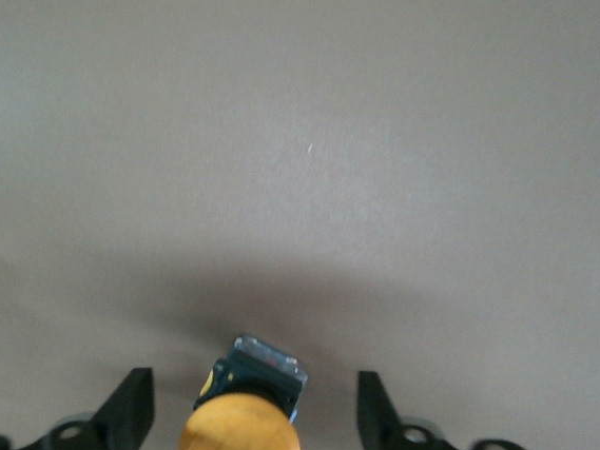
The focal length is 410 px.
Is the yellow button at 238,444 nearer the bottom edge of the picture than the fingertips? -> Yes.
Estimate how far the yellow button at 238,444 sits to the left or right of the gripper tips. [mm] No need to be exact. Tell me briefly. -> About 4mm to the left, I think.
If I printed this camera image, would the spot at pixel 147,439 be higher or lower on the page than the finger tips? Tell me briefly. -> The spot at pixel 147,439 is lower in the camera image.
